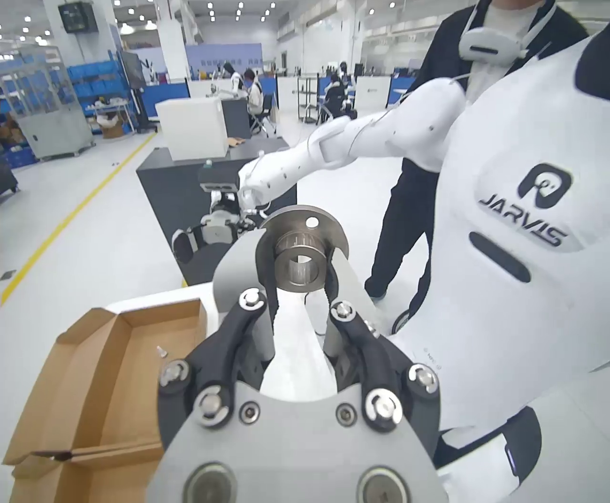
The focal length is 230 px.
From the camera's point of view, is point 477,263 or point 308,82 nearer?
point 477,263

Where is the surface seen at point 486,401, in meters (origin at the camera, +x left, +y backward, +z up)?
(-0.271, -0.304, -0.210)

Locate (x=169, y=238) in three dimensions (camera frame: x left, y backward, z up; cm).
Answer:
(69.9, -123.1, 8.7)

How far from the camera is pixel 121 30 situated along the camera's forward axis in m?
5.057

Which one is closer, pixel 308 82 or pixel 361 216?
pixel 361 216

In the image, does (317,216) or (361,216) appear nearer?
(317,216)

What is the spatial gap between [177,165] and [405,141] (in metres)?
0.988

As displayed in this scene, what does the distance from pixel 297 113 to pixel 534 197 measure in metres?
6.767

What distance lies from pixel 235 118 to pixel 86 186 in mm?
2371

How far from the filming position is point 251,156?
3.456 ft

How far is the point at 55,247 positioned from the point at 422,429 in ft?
10.138

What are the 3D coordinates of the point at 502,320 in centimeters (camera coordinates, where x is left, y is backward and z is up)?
(-21.9, -23.1, -7.0)

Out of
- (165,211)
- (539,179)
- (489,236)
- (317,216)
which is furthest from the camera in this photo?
(165,211)

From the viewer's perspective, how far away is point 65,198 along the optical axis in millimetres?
2871

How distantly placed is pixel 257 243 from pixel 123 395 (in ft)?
2.031

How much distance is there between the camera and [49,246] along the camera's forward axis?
2.065 meters

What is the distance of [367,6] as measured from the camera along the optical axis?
18.057 feet

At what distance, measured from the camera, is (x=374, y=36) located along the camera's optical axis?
581.1cm

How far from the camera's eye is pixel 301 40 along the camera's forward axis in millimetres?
5820

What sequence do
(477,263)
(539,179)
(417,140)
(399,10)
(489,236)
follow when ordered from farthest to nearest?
(399,10), (417,140), (477,263), (489,236), (539,179)

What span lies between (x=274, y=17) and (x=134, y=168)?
5507 millimetres

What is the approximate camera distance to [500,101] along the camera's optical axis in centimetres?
21.0

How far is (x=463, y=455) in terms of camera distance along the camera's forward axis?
0.633m
